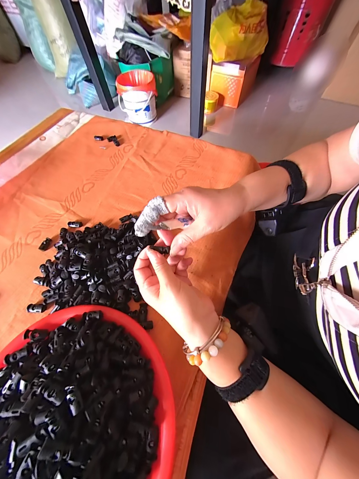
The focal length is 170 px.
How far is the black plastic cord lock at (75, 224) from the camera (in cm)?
36.2
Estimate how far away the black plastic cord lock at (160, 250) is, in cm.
23.2
